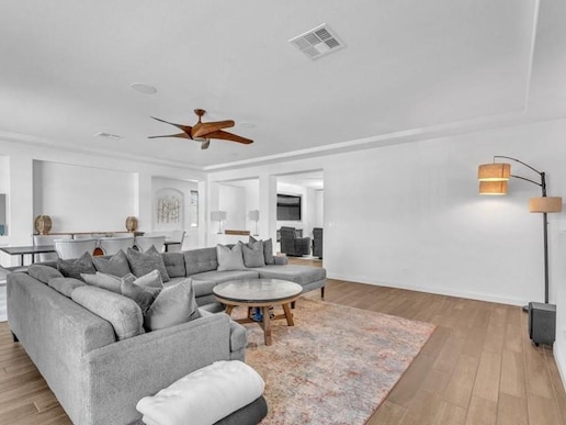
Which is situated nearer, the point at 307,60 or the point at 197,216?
the point at 307,60

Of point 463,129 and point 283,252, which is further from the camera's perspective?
point 283,252

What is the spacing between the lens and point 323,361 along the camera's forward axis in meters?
2.64

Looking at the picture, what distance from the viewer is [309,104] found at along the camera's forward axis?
13.3 ft

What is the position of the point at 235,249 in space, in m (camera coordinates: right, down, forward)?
(-0.75, 0.60, 4.87)

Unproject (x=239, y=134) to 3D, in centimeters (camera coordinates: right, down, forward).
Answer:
(-76, -136, 542)

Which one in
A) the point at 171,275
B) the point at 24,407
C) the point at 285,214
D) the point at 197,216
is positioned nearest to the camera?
the point at 24,407

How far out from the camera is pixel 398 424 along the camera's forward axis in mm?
1878

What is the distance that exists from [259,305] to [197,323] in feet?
3.58

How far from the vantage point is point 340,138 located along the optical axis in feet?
18.6

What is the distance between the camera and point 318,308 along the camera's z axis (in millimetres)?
4200

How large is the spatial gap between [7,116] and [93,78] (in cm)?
248

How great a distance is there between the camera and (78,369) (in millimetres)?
1594

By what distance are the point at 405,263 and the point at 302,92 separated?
3544 millimetres

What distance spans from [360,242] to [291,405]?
4387 millimetres

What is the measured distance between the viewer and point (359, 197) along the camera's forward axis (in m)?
6.15

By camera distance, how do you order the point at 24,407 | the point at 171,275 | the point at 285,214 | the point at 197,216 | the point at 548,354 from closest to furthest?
the point at 24,407 < the point at 548,354 < the point at 171,275 < the point at 197,216 < the point at 285,214

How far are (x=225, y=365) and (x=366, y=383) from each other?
113 centimetres

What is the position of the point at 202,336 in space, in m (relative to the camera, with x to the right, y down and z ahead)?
(-0.52, 0.81, 1.99)

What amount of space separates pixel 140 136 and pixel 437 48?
16.3ft

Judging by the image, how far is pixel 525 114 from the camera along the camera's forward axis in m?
4.07

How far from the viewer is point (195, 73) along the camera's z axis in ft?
10.4
